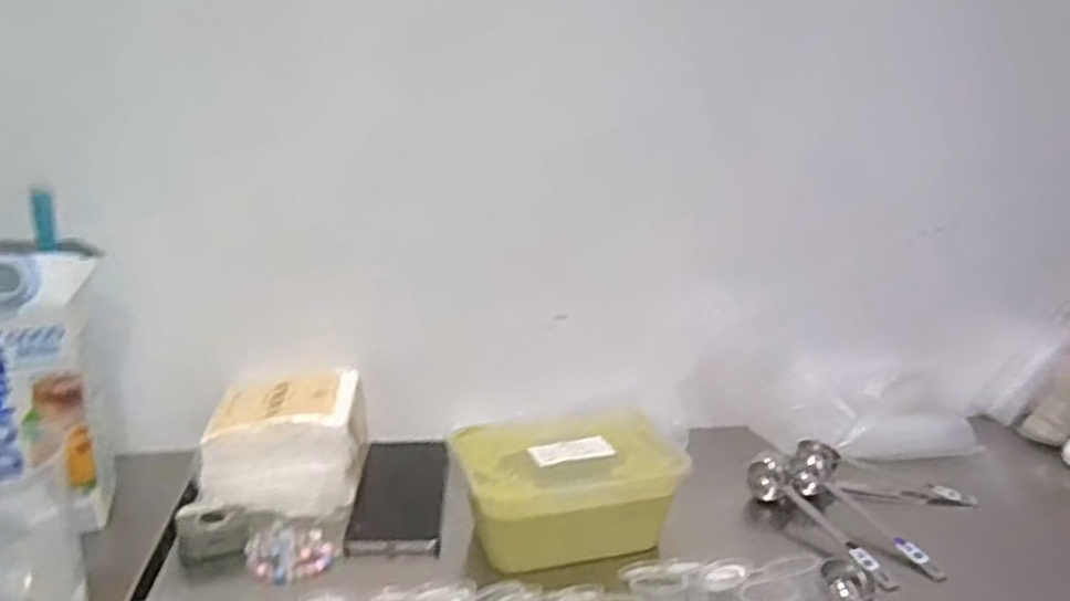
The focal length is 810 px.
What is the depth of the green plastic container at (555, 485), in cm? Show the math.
Edge pixels: (470, 503), (691, 464)
True span ≈ 17.9 cm
Apparent span = sqrt((691 - 470)^2 + (503 - 464)^2) = 224 px
Distance = focal length * true span / apparent span = 810 * 17.9 / 224 = 64.7 cm
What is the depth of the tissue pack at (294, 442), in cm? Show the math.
Edge pixels: (200, 442), (369, 442)
True span ≈ 14.4 cm
Apparent span = 369 - 200 = 169 px
Distance = focal length * true span / apparent span = 810 * 14.4 / 169 = 69.0 cm
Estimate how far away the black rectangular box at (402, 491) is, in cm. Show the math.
Edge pixels: (394, 441), (394, 555)
True span ≈ 9.8 cm
Apparent span = 555 - 441 = 114 px
Distance = focal length * true span / apparent span = 810 * 9.8 / 114 = 69.6 cm
